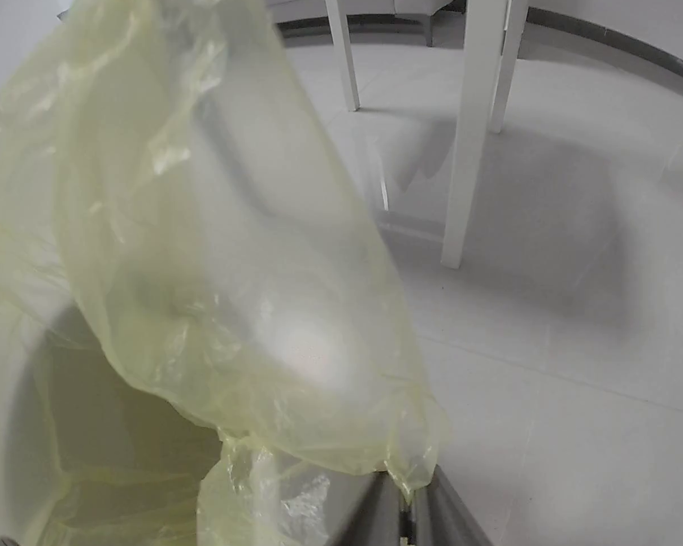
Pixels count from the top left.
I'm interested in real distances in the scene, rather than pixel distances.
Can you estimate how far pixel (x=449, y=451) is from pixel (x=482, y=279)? 220 millimetres.
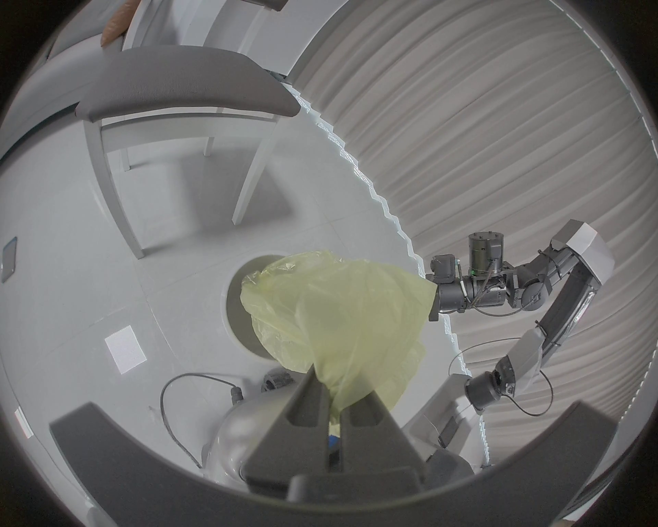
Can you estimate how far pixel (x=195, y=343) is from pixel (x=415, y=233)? 1428 millimetres.
